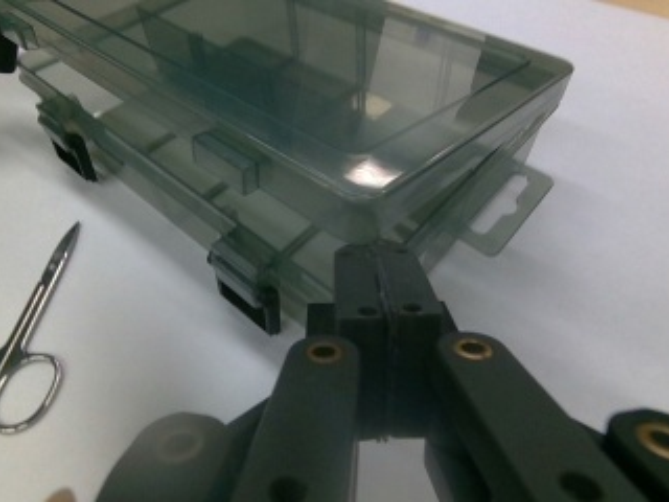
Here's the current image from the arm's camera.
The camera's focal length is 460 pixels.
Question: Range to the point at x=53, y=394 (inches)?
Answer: 5.8 in

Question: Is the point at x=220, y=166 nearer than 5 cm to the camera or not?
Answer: no

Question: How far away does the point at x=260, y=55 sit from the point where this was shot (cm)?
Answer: 25.6 cm

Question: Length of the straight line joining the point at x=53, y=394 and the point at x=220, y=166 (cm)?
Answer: 9.6 cm

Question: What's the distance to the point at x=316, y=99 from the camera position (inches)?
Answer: 9.3 in

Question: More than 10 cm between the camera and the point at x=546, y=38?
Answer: yes

